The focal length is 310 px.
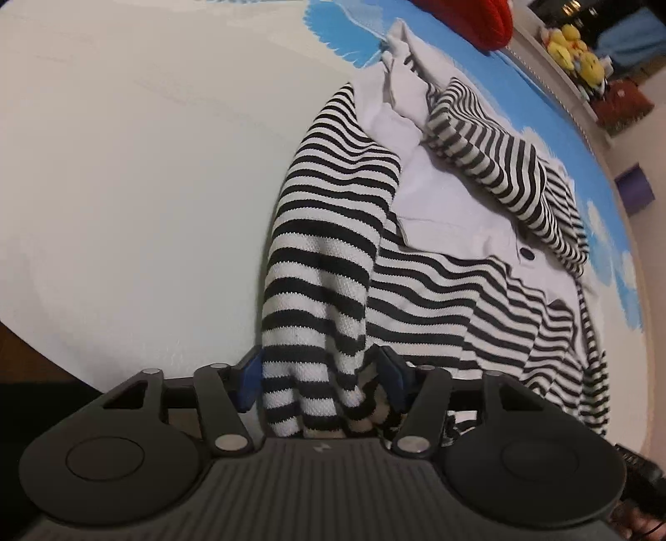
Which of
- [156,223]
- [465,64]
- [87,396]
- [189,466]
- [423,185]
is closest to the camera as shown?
[189,466]

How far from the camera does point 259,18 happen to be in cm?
27.6

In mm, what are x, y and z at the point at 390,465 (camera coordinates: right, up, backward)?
(13, -37, -53)

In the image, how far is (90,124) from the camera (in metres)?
0.160

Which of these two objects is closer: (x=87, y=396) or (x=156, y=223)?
(x=87, y=396)

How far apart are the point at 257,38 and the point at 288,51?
0.131 ft

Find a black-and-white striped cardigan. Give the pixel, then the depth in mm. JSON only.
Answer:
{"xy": [437, 291], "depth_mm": 221}

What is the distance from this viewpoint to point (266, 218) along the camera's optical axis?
19.6cm

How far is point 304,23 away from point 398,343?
1.313ft

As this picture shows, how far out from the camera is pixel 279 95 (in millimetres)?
239

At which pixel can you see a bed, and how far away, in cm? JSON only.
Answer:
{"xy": [124, 166], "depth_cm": 16.5}

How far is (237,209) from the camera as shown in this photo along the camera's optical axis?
0.190 metres

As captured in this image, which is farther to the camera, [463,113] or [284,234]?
[463,113]

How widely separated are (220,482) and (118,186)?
0.188 metres

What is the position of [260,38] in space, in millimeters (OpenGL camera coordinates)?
(-72, 264, -261)

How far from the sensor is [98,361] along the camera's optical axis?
12.9 cm

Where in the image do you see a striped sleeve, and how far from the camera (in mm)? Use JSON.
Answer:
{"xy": [325, 258], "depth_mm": 167}

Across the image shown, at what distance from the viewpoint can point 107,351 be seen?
0.436 ft

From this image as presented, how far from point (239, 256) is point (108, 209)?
9.2cm

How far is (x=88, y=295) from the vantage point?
136 mm
